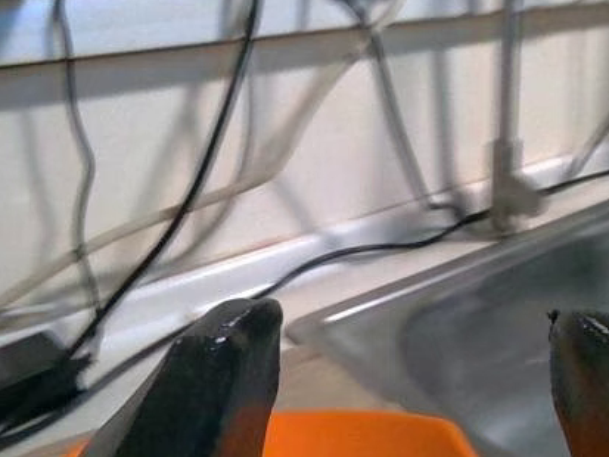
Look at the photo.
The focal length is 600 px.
In this photo, does the spot at pixel (490, 223) lie less than 24 centimeters from the point the shot was taken from?
Answer: no
Guess how far the spot at pixel (62, 92) is from the lens. Answer in centimetres. Digits only.
Answer: 37.0
How far off is the spot at pixel (27, 389) from whoever took this picture in centimetres? Digits only.
Answer: 37.7
depth of the spot at pixel (241, 95)
Answer in centimetres. Digits only.
Answer: 42.0
Say the depth of the spot at pixel (227, 78). Answer in centimetres. Digits only.
Answer: 41.8
Straight-line distance, the spot at pixel (227, 78) to the spot at pixel (62, 92) in centimetres? Digits only.
Answer: 10.4
